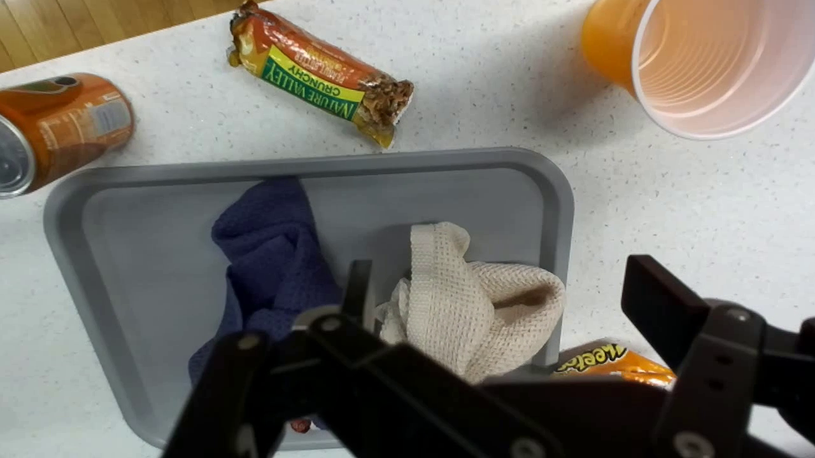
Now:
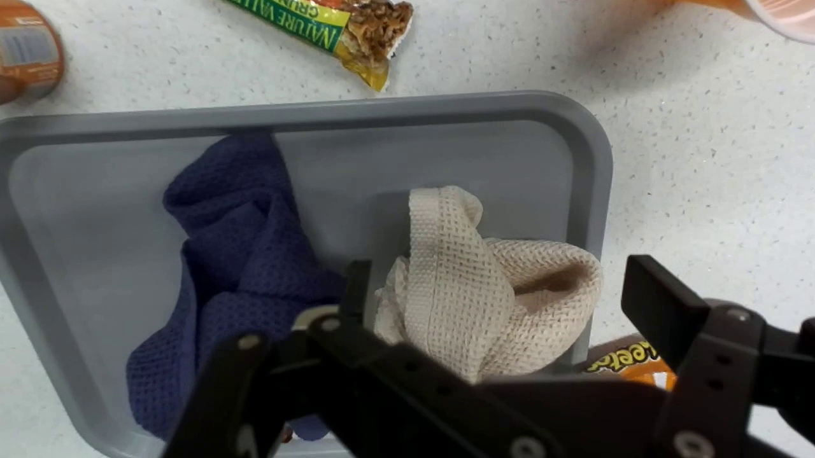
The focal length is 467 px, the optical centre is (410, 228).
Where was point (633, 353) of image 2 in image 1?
[596, 356]
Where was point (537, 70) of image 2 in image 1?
[512, 130]
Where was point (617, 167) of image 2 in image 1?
[579, 205]
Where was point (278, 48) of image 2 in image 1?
[305, 113]
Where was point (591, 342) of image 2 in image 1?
[561, 347]
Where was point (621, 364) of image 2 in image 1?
[585, 364]
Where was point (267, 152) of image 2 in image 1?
[295, 194]
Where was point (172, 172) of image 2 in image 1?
[216, 209]
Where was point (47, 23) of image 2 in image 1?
[122, 95]
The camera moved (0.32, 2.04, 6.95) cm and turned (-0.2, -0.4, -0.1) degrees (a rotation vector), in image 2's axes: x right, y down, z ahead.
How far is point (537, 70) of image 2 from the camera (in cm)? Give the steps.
Match in image 1: (512, 130)
Lens distortion: small
Without the rotation = (512, 130) rotated by (0.2, 0.4, 0.1) degrees = (516, 128)
Shift in y = 128 - 70 = 58 px
Pixels from centre = 128 - 228 = -100 px
Depth = (focal length * move down - pixels from centre * move ahead) / shift = (467 * 2.04 - (-100) * 6.95) / 58 = (952.68 - (-695)) / 58 = 1647.68 / 58 = 28.4 cm
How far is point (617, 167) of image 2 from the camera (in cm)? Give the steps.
Match in image 1: (579, 205)
Lens distortion: small
Without the rotation = (579, 205) rotated by (0.2, 0.4, 0.1) degrees = (583, 204)
Shift in y = 204 - 167 = 37 px
Pixels from centre = 204 - 228 = -24 px
Depth = (focal length * move down - pixels from centre * move ahead) / shift = (467 * 2.04 - (-24) * 6.95) / 37 = (952.68 - (-166.8)) / 37 = 1119.48 / 37 = 30.3 cm
